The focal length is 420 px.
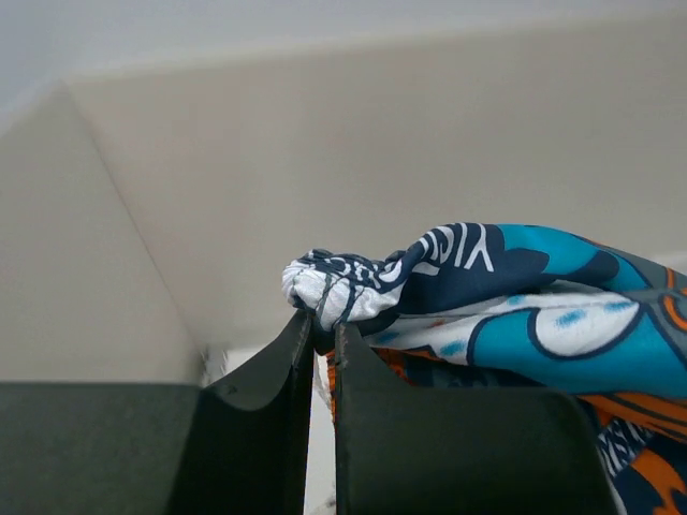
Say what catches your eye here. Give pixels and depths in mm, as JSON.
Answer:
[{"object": "bunched cloth", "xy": [344, 283], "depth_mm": 128}]

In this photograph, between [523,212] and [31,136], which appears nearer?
[31,136]

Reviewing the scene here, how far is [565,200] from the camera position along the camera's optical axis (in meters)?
0.679

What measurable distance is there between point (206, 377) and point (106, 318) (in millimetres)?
299

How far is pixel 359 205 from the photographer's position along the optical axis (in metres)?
0.648

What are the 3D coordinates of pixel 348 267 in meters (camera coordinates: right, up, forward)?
(0.001, -0.002, 0.132)

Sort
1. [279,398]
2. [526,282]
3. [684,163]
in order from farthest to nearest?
[684,163] → [526,282] → [279,398]

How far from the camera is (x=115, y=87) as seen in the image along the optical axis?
0.499m

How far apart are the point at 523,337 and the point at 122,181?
0.601m

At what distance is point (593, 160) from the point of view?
0.627m

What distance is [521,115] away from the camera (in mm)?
565

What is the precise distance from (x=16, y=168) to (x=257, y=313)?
1.537 ft

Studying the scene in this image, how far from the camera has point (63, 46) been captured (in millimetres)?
510

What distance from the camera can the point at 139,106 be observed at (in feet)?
1.694

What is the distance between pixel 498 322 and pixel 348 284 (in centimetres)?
4.9

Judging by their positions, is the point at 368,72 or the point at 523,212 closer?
the point at 368,72

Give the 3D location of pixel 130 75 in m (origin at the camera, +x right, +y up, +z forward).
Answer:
(-0.251, 0.219, 0.492)

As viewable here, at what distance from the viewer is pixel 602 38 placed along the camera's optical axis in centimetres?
50.4
